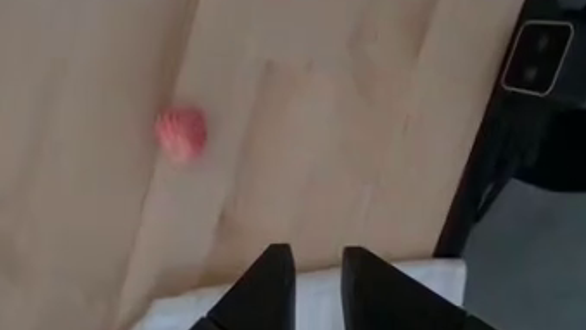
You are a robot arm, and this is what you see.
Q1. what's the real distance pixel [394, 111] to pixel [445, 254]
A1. 10.9 cm

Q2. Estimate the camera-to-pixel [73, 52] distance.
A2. 30.7 cm

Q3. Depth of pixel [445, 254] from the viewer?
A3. 39.0 cm

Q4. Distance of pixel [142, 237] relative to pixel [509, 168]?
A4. 23.7 cm

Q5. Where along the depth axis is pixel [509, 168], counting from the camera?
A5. 36.8 cm

